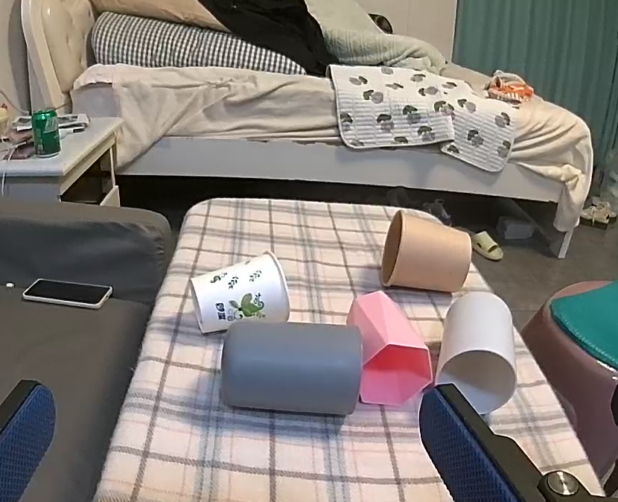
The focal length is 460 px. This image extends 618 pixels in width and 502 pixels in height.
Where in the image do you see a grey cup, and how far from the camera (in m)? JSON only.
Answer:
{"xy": [290, 366], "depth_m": 0.324}

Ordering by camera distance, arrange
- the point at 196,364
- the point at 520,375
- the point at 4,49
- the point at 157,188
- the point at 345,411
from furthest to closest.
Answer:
the point at 157,188 → the point at 4,49 → the point at 520,375 → the point at 196,364 → the point at 345,411

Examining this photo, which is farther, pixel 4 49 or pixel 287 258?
pixel 4 49

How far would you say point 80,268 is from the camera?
77.3 centimetres

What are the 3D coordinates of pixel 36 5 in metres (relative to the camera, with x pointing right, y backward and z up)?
(-0.835, -1.121, 0.802)

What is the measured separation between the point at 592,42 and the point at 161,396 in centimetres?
382.6

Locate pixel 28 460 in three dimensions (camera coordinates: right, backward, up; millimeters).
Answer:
(-61, -81, -47)

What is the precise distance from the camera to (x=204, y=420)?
13.17 inches

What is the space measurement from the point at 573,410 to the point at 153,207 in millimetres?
1513

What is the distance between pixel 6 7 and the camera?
107.1 cm

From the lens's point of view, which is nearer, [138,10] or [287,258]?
[287,258]

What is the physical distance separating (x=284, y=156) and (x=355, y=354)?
1223mm

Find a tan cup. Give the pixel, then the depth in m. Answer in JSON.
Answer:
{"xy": [429, 251], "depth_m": 0.496}

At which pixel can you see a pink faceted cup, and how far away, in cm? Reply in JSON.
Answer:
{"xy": [387, 357], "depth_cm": 35.0}

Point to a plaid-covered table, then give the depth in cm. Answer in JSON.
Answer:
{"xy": [275, 498], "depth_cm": 28.1}

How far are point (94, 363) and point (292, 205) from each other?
15.63 inches

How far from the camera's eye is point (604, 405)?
0.505 metres

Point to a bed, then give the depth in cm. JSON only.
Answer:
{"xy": [326, 106], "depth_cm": 147.2}

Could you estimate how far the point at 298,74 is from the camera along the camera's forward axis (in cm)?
152.6

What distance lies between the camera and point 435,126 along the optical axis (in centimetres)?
147.3

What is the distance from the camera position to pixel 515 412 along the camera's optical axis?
1.219ft

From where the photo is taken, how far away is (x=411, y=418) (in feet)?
1.188

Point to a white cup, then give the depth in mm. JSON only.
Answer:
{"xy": [476, 347], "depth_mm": 344}
